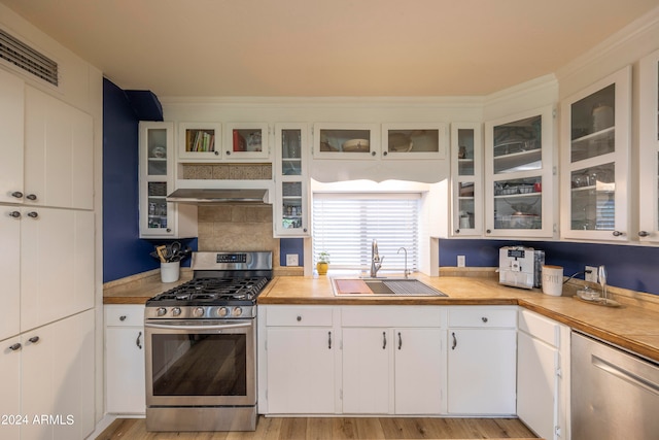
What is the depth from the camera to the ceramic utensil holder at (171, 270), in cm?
233.0
